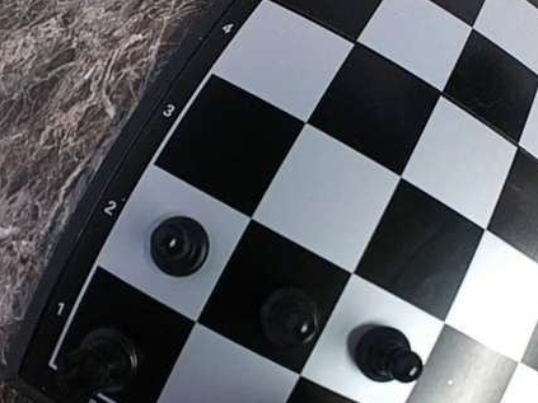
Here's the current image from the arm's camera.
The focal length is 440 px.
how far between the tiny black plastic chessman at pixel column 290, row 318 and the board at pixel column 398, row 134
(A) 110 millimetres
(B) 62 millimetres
B

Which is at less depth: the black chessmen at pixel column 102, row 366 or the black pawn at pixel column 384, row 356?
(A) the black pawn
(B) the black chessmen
B

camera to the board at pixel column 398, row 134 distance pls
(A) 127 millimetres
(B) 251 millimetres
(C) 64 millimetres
A

